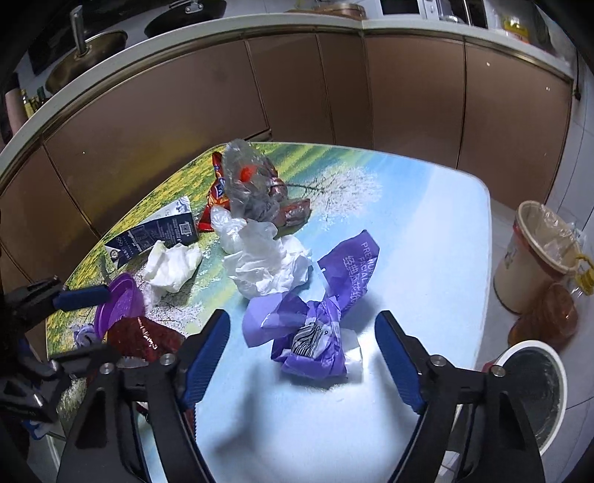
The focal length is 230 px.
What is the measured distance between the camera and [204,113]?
1.523 ft

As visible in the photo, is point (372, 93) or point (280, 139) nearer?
point (280, 139)

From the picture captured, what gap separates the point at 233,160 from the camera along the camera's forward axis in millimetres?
143

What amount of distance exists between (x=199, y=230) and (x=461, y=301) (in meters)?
0.281

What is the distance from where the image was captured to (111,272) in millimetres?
257

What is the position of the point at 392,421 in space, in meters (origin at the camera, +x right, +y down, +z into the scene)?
(0.055, 0.102, 0.103)

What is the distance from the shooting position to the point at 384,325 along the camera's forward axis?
100 millimetres

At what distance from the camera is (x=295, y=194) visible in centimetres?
27.6

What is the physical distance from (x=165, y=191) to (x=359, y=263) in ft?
1.403

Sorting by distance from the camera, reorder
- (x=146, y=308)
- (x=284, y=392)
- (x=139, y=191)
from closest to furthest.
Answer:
(x=284, y=392), (x=146, y=308), (x=139, y=191)

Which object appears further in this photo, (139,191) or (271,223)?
(139,191)

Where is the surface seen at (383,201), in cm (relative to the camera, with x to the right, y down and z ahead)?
(8.9, -5.7, 23.5)

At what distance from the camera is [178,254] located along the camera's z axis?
0.694 feet

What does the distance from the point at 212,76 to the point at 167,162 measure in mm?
248

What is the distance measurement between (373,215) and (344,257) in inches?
4.40

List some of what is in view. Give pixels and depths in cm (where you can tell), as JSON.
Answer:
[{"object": "crumpled purple wrapper", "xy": [316, 323], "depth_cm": 12.0}, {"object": "milk carton", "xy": [156, 234], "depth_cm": 23.4}, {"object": "white round bin", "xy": [535, 394]}, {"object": "lined bin", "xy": [535, 256]}, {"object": "oil bottle", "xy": [550, 316]}]

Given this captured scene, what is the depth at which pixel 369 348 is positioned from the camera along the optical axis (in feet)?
0.458

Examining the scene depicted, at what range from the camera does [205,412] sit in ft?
0.407
